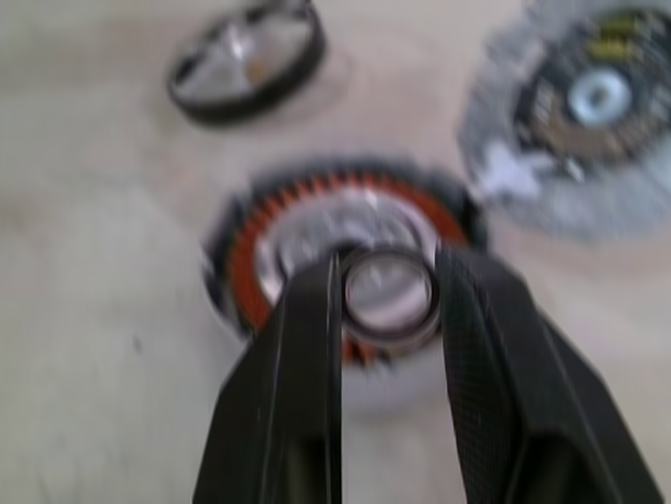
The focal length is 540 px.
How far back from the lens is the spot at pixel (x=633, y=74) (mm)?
150
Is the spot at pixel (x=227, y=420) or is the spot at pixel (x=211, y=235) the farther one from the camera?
spot at pixel (x=211, y=235)
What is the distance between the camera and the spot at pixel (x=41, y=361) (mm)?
179
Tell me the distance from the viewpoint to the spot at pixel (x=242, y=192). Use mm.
191
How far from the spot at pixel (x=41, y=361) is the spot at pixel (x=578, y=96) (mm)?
195
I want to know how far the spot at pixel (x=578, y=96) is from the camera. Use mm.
162
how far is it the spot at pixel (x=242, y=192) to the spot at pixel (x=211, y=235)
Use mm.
23
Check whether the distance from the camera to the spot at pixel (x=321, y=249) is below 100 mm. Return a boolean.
False
